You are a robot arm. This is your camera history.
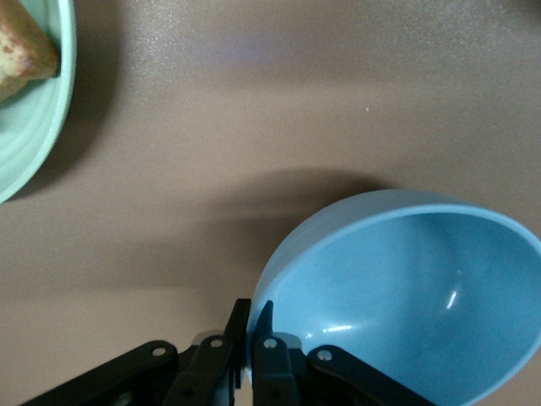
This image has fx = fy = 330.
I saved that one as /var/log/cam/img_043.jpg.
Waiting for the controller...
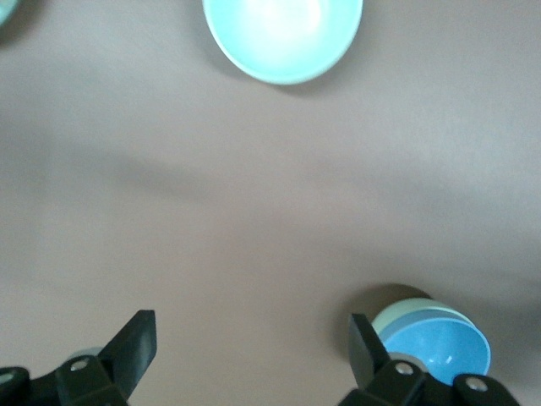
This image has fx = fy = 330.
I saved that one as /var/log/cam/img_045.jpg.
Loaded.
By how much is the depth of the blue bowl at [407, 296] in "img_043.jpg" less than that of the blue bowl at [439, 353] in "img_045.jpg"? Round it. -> 24 cm.
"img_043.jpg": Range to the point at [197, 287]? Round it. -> 20 cm.
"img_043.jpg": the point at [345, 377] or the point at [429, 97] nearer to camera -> The point at [345, 377].
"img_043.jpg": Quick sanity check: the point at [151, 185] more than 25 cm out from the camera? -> No.
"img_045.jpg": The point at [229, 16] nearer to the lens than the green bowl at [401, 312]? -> Yes.
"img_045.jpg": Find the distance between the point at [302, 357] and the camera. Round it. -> 45 cm.
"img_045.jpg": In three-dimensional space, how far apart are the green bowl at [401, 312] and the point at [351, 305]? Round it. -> 7 cm.
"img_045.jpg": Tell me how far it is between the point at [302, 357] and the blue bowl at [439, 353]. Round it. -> 17 cm.
